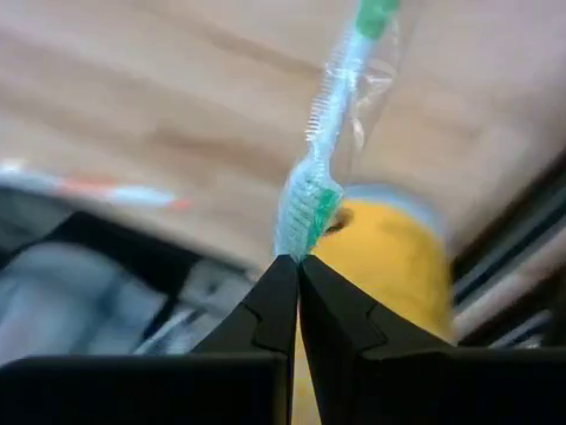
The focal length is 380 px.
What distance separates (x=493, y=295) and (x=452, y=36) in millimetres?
171

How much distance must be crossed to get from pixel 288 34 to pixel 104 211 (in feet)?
0.758

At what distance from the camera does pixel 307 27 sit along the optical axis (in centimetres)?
18.4

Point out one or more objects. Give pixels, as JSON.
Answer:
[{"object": "wrapped toothbrush", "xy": [334, 106]}]

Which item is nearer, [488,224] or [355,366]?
[355,366]

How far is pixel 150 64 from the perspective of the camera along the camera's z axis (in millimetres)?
218

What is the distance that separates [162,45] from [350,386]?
0.204 metres

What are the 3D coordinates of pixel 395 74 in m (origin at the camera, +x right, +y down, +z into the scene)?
(0.055, -0.068, 0.190)

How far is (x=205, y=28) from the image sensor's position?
7.74 inches

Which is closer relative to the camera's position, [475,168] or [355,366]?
[355,366]

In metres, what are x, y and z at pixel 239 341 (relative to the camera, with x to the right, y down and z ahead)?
(-0.007, 0.020, 0.060)

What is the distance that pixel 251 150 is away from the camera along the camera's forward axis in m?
0.245

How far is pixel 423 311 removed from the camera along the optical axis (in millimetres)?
181

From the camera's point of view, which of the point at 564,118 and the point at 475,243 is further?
the point at 475,243

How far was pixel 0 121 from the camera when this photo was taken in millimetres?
282

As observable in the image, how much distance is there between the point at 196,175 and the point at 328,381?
21.6cm

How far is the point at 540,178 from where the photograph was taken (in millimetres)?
209

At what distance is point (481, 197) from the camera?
22.6cm
